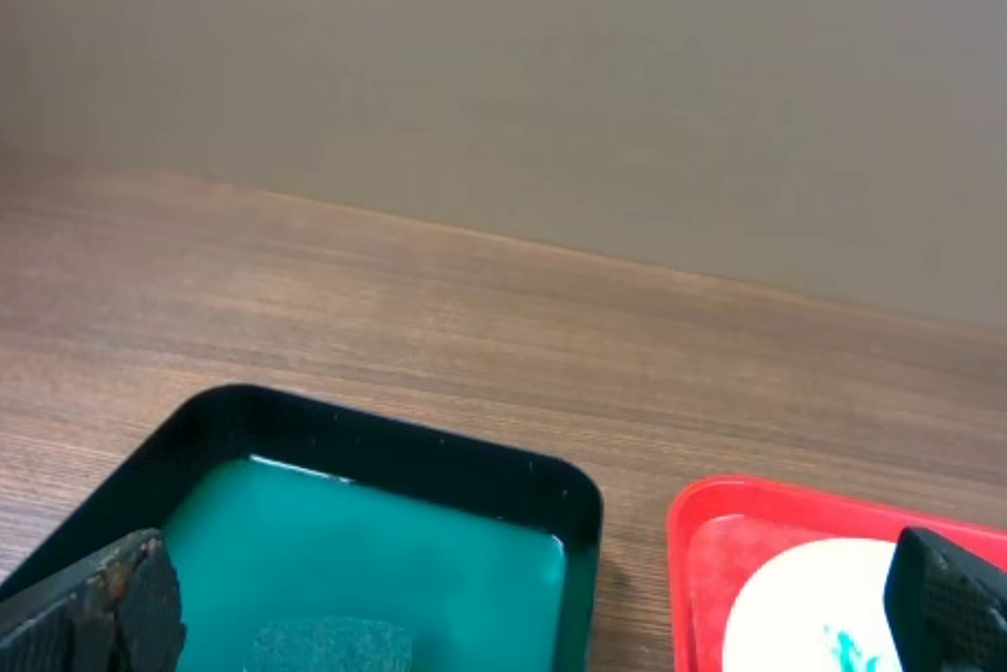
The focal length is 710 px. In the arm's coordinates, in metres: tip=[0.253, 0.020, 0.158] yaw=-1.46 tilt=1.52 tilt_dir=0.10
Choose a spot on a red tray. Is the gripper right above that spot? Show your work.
Red tray: pixel (741, 519)
Where the gripper would land: below the image
Gap right in the image ≈ 0.133 m
Gap up in the image ≈ 0.194 m
Image right, in the arm's axes = (cos(yaw), sin(yaw)) = (cos(-1.46), sin(-1.46)) = (0.111, -0.994)
Image up, in the arm's axes = (-sin(yaw), cos(yaw)) = (0.994, 0.111)
Move = gap right · image right + gap up · image up = 0.133 · (0.111, -0.994) + 0.194 · (0.994, 0.111) = (0.208, -0.111) m
Goal = tip + move = (0.253, 0.020) + (0.208, -0.111) = (0.461, -0.091) m
Length of the move = √(0.208² + (-0.111)²) = 0.236 m
Lined up (within 0.02 m)? 0.236 ≥ 0.02, so no
